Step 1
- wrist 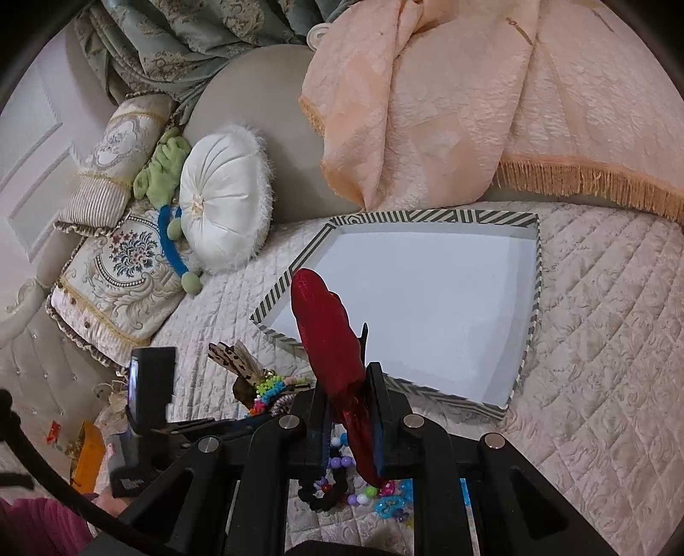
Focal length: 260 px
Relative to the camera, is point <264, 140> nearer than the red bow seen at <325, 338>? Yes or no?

No.

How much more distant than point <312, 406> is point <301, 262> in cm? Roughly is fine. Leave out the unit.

33

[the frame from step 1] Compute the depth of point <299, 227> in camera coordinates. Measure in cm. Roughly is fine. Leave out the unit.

61

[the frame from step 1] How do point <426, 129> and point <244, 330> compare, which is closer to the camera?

point <426, 129>

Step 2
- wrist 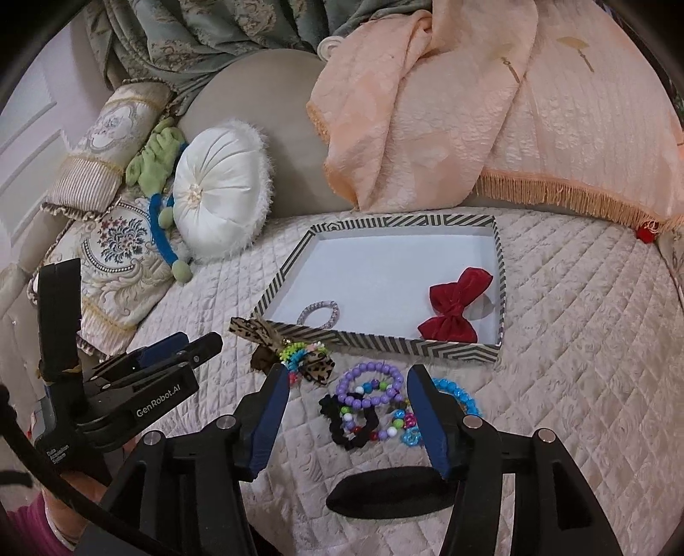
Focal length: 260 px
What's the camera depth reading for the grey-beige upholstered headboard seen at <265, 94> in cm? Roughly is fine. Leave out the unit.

47

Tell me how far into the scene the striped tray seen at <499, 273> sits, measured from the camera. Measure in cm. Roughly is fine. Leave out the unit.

28

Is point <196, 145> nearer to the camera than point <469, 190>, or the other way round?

point <469, 190>

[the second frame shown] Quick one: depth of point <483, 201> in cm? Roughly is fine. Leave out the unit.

40

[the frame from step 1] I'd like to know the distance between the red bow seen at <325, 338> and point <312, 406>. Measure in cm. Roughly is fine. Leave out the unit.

3

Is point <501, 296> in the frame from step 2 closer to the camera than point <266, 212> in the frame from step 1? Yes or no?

Yes.

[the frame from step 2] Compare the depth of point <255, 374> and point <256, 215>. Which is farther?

point <256, 215>

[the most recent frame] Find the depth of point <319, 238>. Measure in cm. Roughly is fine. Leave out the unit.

50

